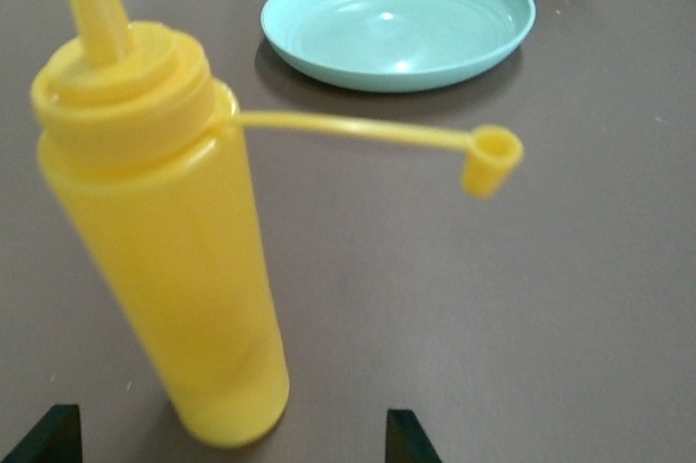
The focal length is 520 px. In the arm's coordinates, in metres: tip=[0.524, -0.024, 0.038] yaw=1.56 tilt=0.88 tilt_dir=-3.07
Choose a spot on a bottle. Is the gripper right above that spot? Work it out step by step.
Bottle: at (164, 242)
Where the gripper would land: (246, 441)
Offset right in the picture ≈ -0.003 m
Offset up in the picture ≈ 0.005 m
Picture right, in the arm's axes = (cos(yaw), sin(yaw)) = (cos(1.56), sin(1.56)) = (0.011, 1.000)
Picture up, in the arm's axes = (-sin(yaw), cos(yaw)) = (-1.000, 0.011)
Move = offset right · picture right + offset up · picture up = -0.003 · (0.011, 1.000) + 0.005 · (-1.000, 0.011) = (-0.005, -0.003) m
Goal = tip + move = (0.524, -0.024) + (-0.005, -0.003) = (0.519, -0.027) m
Length of the move = √((-0.005)² + (-0.003)²) = 0.006 m
Lined up (within 0.02 m)? 0.006 < 0.02, so yes
